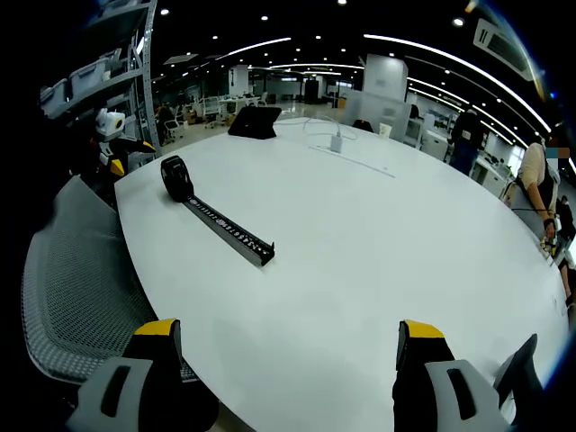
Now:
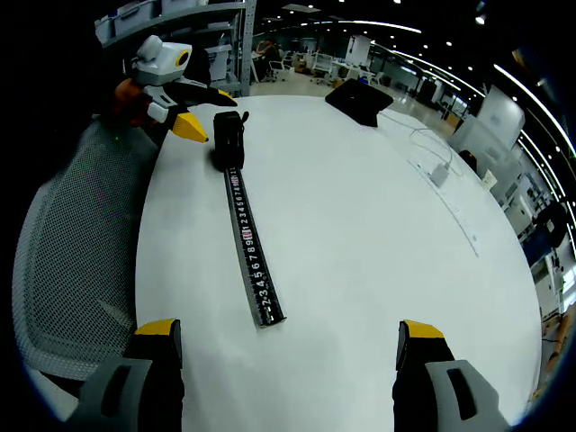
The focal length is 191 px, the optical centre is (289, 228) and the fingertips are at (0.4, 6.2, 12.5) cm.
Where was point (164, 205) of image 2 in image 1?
[144, 236]
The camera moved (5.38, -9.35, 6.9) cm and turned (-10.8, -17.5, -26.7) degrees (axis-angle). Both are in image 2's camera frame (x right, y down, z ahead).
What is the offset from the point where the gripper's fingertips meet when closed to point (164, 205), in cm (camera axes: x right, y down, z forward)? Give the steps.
Same point in image 1: (144, 236)
Lens distortion: too large to triangulate
Estimated depth ≈ 23.7 cm
Right of the camera ≈ -18.6 cm
Down from the camera ≈ -3.4 cm
Offset = (right, down, depth) - fingertips = (-18.6, -3.4, 23.7) - (0.4, 6.2, 12.5) = (-19.0, -9.6, 11.2) cm
Between the fingers? no
